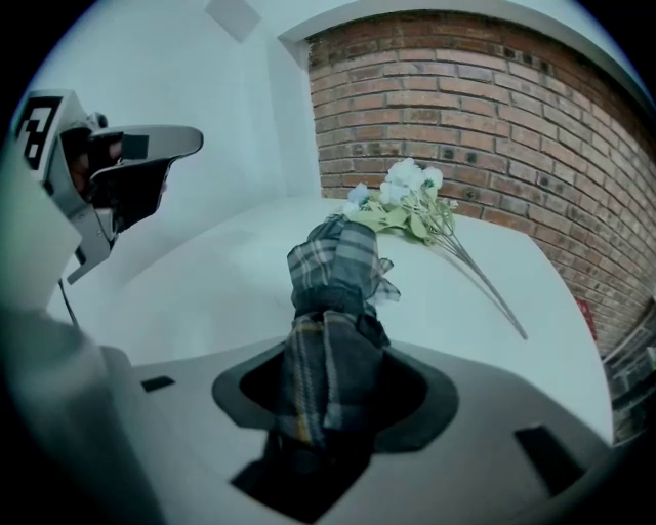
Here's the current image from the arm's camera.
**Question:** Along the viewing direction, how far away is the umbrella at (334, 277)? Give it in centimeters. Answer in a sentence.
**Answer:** Measured from the camera, the umbrella at (334, 277) is 10.1 centimeters away.

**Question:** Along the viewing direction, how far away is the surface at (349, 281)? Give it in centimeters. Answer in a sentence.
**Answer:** Measured from the camera, the surface at (349, 281) is 10.0 centimeters away.

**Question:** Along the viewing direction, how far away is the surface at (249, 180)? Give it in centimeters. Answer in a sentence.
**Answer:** Measured from the camera, the surface at (249, 180) is 53.4 centimeters away.

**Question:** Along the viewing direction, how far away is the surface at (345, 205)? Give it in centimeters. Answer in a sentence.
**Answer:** Measured from the camera, the surface at (345, 205) is 24.1 centimeters away.

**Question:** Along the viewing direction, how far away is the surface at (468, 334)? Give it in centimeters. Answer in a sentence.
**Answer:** Measured from the camera, the surface at (468, 334) is 10.1 centimeters away.

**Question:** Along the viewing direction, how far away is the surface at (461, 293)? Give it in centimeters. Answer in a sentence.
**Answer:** Measured from the camera, the surface at (461, 293) is 13.7 centimeters away.

